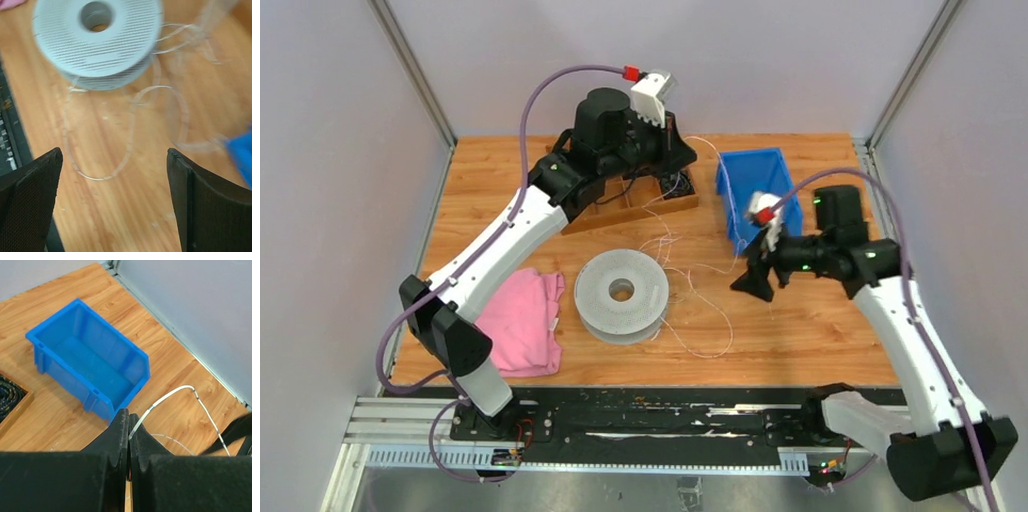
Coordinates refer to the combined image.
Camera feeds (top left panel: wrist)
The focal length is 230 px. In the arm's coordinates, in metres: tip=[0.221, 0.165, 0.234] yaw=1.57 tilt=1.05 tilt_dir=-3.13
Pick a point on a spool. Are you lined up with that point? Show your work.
Spool: pixel (98, 37)
Going straight down, the gripper lands at: (124, 161)
Error right in the picture ~ -0.039 m
Error up in the picture ~ 0.185 m
Picture right, in the arm's axes = (cos(yaw), sin(yaw)) = (cos(1.57), sin(1.57)) = (0.001, 1.000)
Picture up, in the arm's axes = (-sin(yaw), cos(yaw)) = (-1.000, 0.001)
Move = error right * picture right + error up * picture up = -0.039 * (0.001, 1.000) + 0.185 * (-1.000, 0.001) = (-0.185, -0.039) m
Target = tip + move = (0.221, 0.165) + (-0.185, -0.039) = (0.036, 0.126) m
Distance to move = sqrt((-0.185)**2 + (-0.039)**2) = 0.189 m
Lined up (within 0.02 m)? 0.189 >= 0.02, so no
